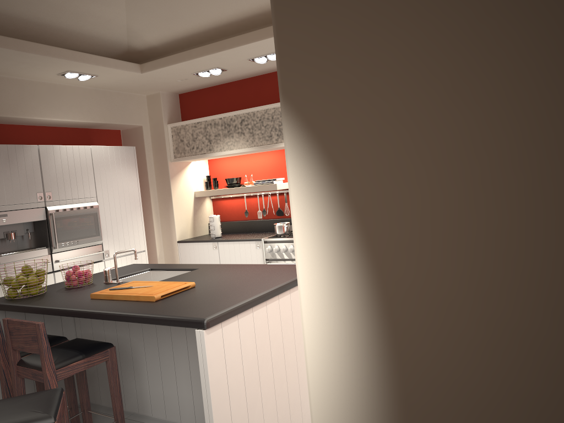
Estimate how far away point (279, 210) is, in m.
6.594
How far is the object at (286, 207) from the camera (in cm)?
653.6
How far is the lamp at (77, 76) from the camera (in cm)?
518.9
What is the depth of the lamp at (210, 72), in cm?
560.7
